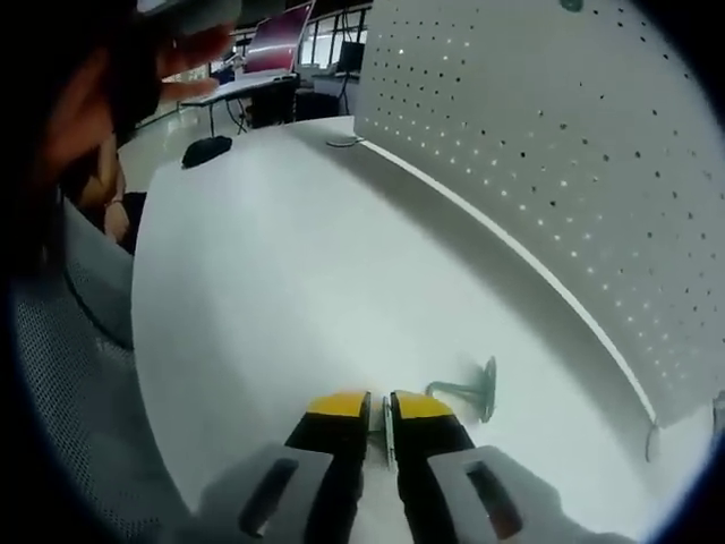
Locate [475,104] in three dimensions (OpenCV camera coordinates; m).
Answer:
(0.109, -0.191, 0.197)

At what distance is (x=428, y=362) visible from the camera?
0.151m

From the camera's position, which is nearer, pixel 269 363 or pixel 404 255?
pixel 269 363

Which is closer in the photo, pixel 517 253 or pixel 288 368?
pixel 288 368

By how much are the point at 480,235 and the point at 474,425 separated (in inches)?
7.94

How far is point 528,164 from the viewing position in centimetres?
18.8

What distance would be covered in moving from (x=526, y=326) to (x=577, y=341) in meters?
0.077

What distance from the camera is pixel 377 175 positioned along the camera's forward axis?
1.005 feet

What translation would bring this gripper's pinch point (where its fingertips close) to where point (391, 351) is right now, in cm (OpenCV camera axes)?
(-0.1, -0.7, 2.5)

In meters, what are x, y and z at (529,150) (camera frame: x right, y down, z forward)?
(0.154, -0.128, 0.179)

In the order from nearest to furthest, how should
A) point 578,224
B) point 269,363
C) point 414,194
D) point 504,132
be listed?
1. point 269,363
2. point 578,224
3. point 504,132
4. point 414,194

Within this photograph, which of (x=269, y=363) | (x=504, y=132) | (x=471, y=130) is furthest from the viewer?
(x=471, y=130)

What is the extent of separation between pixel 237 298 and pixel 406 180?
25.5 cm

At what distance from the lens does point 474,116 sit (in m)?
0.207

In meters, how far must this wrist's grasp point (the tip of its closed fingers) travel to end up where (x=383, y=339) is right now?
0.034

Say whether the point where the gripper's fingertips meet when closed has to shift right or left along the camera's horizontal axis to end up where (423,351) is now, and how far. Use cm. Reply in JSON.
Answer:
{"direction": "right", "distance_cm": 2.1}

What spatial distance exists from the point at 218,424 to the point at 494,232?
0.321 meters

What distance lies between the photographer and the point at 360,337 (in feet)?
0.513

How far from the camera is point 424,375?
145 millimetres

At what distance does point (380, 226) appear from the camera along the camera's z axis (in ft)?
0.769

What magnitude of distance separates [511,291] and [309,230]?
7.92 inches

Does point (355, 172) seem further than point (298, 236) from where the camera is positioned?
Yes

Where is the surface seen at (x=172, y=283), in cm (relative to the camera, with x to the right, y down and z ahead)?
(-17.9, 0.5, 15.5)

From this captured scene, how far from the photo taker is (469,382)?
14.4 centimetres

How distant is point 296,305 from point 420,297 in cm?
9.5

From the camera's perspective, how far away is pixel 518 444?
0.373ft

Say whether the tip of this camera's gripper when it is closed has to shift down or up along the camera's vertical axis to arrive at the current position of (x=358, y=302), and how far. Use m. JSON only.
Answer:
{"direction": "up", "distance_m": 0.038}
